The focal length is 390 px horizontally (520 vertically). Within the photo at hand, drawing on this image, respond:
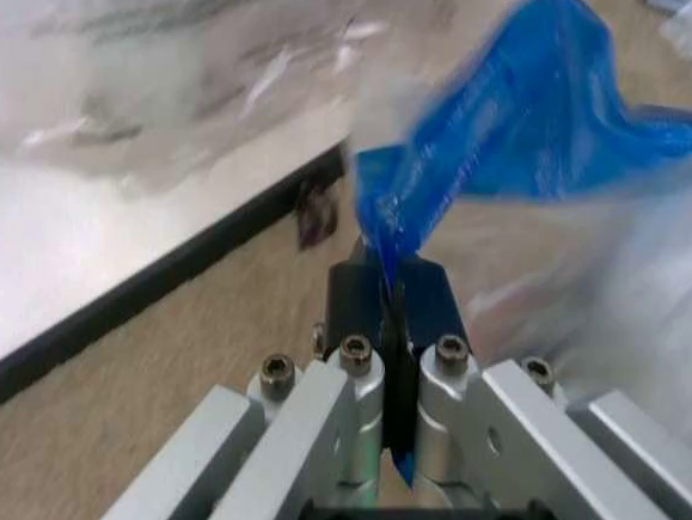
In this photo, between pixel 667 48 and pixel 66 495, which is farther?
pixel 667 48

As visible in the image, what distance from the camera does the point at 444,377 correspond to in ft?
0.302

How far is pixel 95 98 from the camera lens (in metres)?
0.222

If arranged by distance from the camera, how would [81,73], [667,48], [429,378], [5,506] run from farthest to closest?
[667,48] > [5,506] > [81,73] > [429,378]

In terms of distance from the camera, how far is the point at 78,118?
0.225 metres

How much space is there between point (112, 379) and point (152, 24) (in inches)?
13.55

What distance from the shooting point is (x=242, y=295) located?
19.10 inches

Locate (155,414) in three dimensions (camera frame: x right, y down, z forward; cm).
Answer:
(-21.2, 13.0, 43.5)

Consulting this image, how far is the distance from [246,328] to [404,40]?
0.306 meters

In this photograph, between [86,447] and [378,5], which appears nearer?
[378,5]

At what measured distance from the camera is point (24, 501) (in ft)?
1.316

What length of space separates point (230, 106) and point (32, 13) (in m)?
0.112

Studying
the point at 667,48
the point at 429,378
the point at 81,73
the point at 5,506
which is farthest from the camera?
the point at 667,48

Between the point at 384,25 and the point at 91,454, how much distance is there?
0.440 meters

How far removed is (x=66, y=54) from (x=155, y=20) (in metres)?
0.048

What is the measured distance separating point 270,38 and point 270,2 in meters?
0.018

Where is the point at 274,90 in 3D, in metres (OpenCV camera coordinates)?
(-0.053, -0.095, 0.289)

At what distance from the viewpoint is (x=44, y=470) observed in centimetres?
41.2

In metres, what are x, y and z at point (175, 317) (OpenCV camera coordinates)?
(-0.207, 0.052, 0.473)

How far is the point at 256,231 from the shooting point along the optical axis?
19.90 inches

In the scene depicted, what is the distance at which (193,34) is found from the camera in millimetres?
234

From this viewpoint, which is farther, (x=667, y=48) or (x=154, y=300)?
(x=667, y=48)

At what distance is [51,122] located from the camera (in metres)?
0.222
